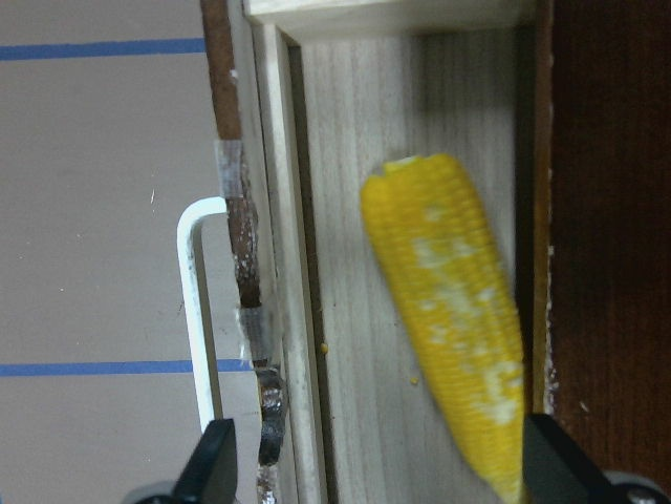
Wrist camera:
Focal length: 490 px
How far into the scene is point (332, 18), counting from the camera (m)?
Its depth is about 0.193 m.
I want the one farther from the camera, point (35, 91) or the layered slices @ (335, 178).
I don't see any layered slices in this image.
